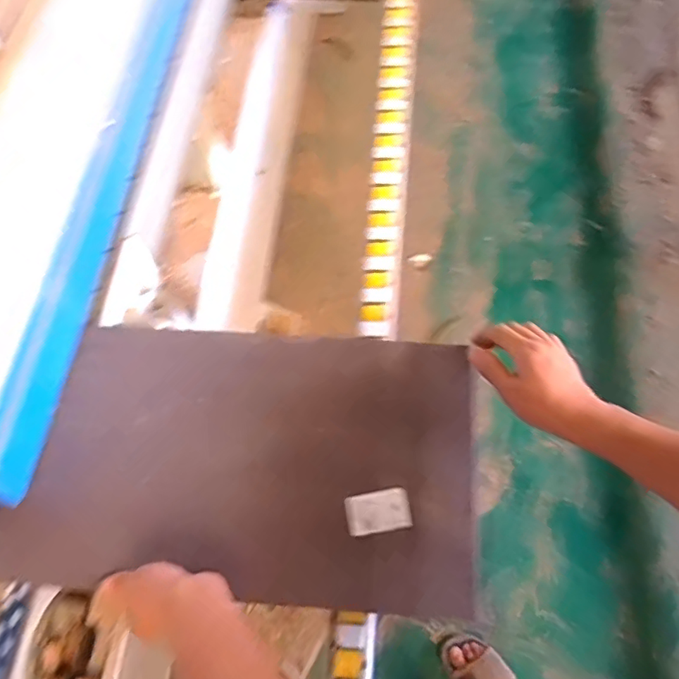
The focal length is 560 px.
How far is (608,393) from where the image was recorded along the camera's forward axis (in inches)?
60.72

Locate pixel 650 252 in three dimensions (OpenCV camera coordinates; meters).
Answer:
(0.996, -0.279, 1.732)

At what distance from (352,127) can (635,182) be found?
3.417 ft

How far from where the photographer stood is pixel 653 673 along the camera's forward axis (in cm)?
127.5

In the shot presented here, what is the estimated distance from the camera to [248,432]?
644 millimetres

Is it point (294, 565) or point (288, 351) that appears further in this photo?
point (288, 351)

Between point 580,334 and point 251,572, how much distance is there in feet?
4.465

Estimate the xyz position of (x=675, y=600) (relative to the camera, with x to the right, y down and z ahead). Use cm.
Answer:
(83.4, 64.7, 133.6)

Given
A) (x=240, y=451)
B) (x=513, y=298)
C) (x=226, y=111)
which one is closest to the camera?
(x=240, y=451)

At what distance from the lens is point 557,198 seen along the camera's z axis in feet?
5.856

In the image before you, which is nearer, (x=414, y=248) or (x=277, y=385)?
(x=277, y=385)

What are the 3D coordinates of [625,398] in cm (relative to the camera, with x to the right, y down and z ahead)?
(81.7, 16.8, 154.9)

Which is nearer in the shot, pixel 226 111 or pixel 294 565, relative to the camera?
pixel 294 565

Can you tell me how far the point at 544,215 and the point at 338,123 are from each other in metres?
0.847

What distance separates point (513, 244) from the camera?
1.745 meters

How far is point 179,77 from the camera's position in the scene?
0.991 meters

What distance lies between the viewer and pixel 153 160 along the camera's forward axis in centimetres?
92.0

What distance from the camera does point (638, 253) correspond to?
68.47 inches

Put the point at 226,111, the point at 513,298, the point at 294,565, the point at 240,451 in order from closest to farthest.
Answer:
the point at 294,565
the point at 240,451
the point at 226,111
the point at 513,298

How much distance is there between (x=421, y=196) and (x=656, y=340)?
33.00 inches

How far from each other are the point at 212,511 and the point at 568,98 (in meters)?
2.014

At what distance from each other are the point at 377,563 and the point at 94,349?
41.7cm

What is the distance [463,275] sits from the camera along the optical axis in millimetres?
1695
